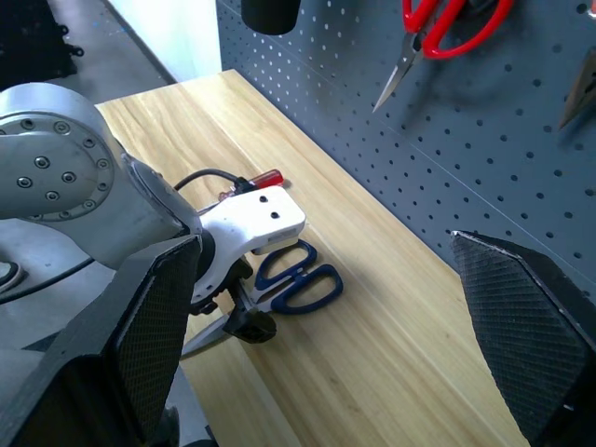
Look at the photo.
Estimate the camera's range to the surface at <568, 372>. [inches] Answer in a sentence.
The depth of the surface at <568, 372> is 2.4 inches.
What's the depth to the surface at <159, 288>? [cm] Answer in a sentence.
The surface at <159, 288> is at a depth of 7.5 centimetres.
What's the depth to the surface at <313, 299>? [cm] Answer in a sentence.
In camera coordinates, the surface at <313, 299> has a depth of 38.0 centimetres.
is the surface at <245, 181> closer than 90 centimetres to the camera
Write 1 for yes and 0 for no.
1
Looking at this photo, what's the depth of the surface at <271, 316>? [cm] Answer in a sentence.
The distance from the camera to the surface at <271, 316> is 36.7 centimetres.
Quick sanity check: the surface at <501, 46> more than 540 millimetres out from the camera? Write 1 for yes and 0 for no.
0
